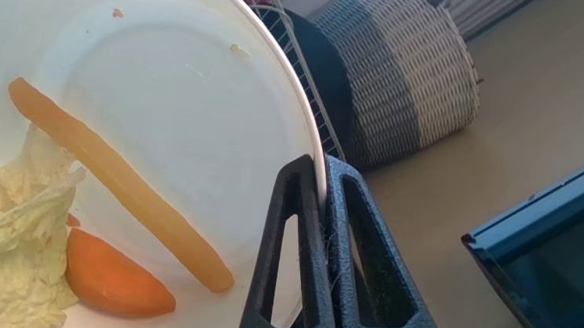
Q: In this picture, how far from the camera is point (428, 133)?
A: 1183 mm.
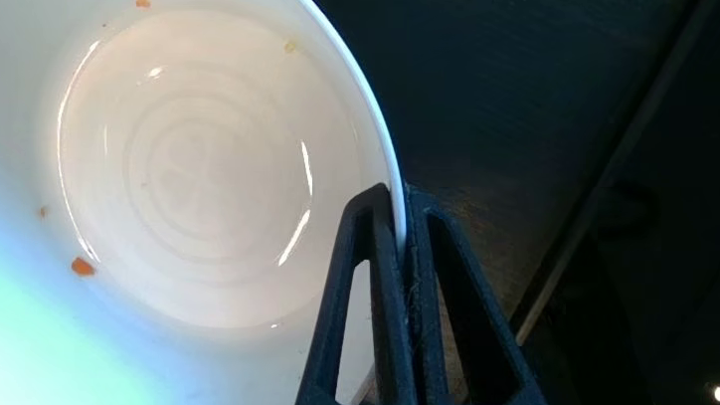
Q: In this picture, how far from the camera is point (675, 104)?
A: 212 mm.
